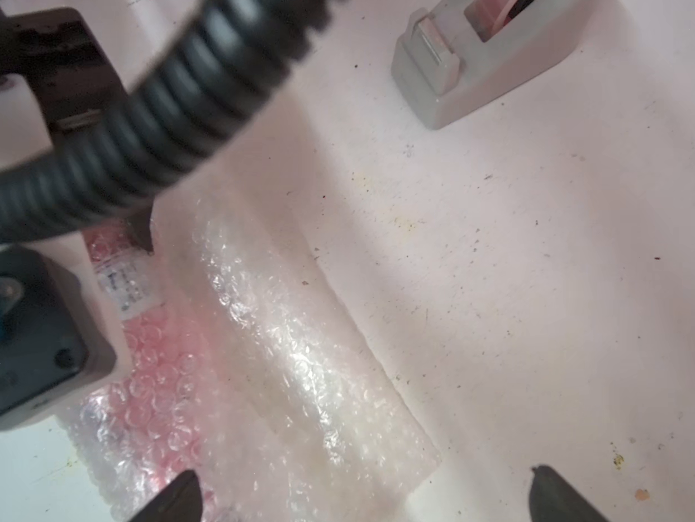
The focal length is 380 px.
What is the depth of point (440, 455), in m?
0.21
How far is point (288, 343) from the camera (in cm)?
22.0
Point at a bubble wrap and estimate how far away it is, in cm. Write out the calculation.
Position in the image: (258, 397)
Endpoints: (102, 494), (355, 328)
Apparent span = √((355 − 102)² + (494 − 328)²) = 303 px
Physical span ≈ 16.5 cm
Depth = focal length × physical span / apparent span = 380 × 16.5 / 303 = 20.7 cm
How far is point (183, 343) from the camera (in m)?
0.22
